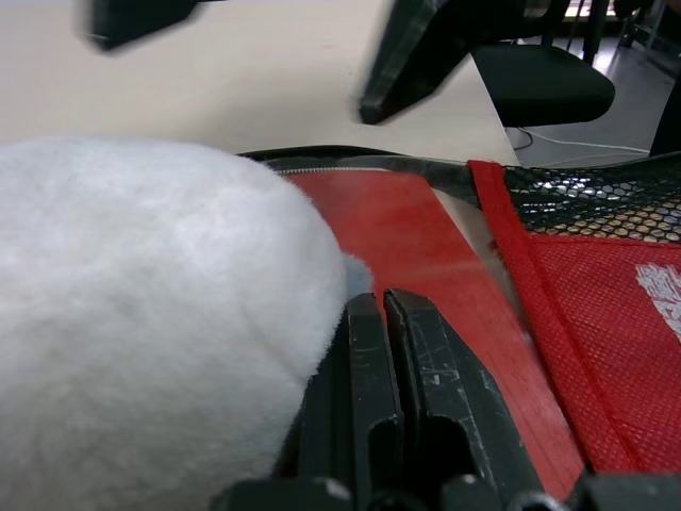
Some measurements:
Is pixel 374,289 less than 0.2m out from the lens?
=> yes
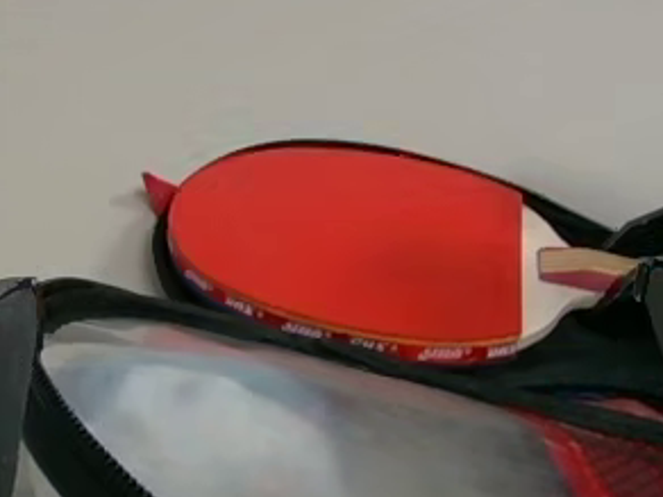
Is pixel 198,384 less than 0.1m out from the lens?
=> no
